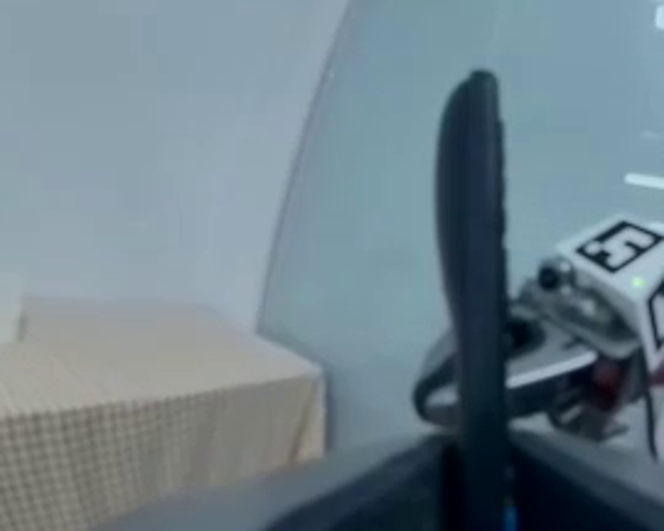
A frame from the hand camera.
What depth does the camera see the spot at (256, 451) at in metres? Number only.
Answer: 0.826
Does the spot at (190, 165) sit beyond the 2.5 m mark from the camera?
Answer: no
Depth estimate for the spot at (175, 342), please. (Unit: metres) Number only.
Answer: 0.928
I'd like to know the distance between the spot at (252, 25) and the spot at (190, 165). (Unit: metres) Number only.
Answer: 0.523
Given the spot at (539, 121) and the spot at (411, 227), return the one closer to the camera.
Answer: spot at (539, 121)
